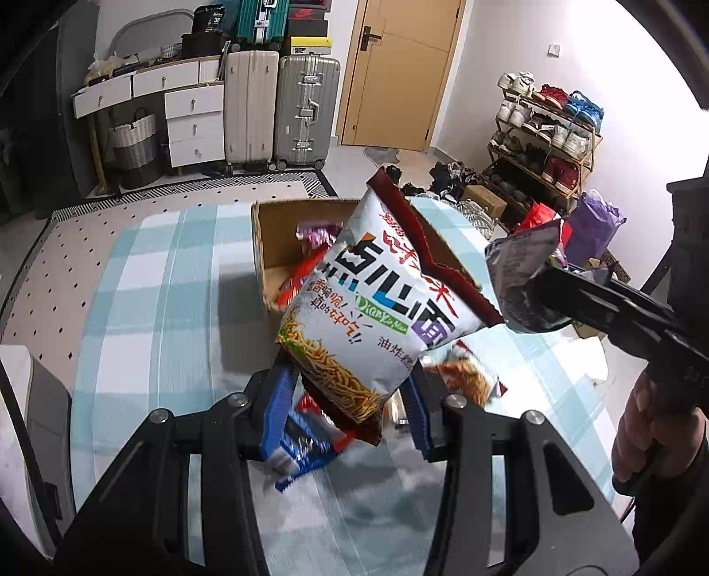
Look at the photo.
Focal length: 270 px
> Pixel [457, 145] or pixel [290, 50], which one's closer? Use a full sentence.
Looking at pixel [290, 50] and pixel [457, 145], what sits nearer the lens is pixel [290, 50].
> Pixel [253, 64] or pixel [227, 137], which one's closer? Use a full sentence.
Looking at pixel [227, 137] and pixel [253, 64], what sits nearer the lens is pixel [253, 64].
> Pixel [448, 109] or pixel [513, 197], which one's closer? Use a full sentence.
Looking at pixel [513, 197] and pixel [448, 109], what sits nearer the lens is pixel [513, 197].
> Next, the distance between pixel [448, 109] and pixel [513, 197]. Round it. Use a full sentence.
The straight-line distance between pixel [448, 109] and pixel [513, 197] is 1.3 m.
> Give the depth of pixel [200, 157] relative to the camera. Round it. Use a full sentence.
Seen from the camera, pixel [200, 157] lies at a depth of 1.3 m.
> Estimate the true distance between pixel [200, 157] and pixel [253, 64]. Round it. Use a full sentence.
Pixel [200, 157] and pixel [253, 64] sit about 0.6 m from each other.
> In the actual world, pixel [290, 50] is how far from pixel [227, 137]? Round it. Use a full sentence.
The direct distance between pixel [290, 50] and pixel [227, 137] works out to 0.6 m.
